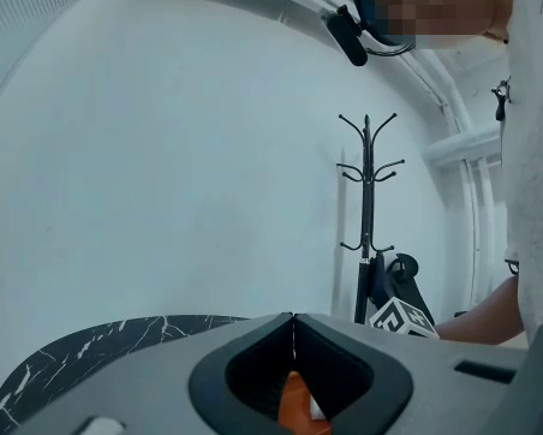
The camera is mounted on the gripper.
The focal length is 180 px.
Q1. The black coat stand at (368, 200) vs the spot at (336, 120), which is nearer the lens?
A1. The black coat stand at (368, 200) is closest.

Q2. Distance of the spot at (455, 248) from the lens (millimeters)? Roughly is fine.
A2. Close to 1303 millimeters.

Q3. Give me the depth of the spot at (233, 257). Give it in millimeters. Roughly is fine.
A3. Approximately 744 millimeters.

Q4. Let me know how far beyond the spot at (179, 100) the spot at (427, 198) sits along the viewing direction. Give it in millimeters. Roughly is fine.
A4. 571 millimeters.

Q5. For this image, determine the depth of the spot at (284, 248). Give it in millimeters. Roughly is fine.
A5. Depth: 821 millimeters.

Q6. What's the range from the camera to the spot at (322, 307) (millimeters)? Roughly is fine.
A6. I'd say 840 millimeters.

